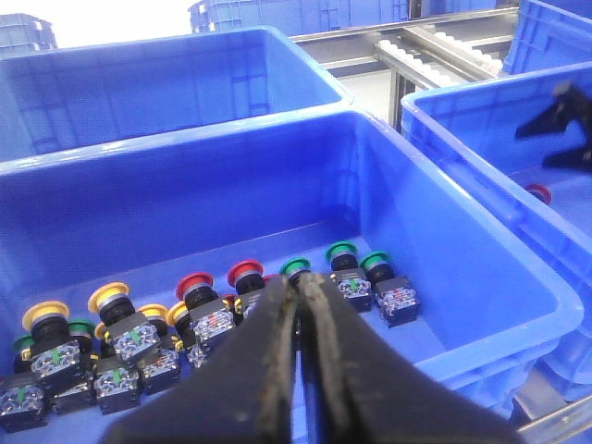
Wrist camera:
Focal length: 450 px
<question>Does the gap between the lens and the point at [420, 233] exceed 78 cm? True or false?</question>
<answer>false</answer>
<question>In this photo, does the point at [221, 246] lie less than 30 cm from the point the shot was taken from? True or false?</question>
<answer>false</answer>
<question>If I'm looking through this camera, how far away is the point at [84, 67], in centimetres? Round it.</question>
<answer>I'd say 68 cm.</answer>
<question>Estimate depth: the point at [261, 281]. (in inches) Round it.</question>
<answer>Around 18 in.</answer>
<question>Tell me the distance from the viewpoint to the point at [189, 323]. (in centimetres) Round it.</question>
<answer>About 44 cm from the camera.</answer>
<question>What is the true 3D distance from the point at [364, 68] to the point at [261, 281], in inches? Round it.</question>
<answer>Somewhere around 36 in.</answer>
